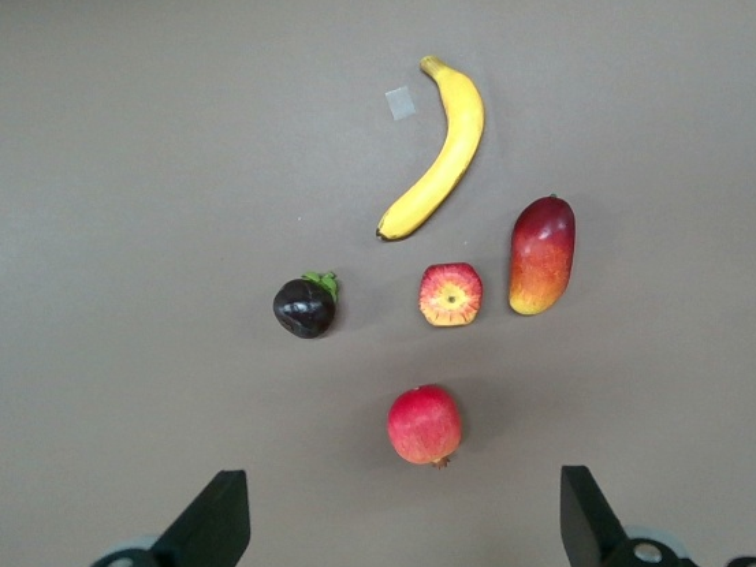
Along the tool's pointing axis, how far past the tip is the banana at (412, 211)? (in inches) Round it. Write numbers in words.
Fifteen inches.

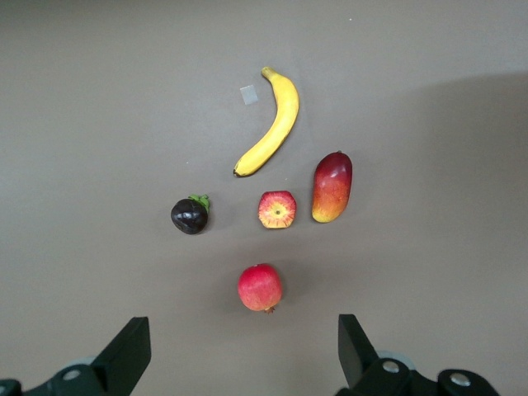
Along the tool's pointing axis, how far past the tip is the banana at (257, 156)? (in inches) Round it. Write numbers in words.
Fifteen inches.

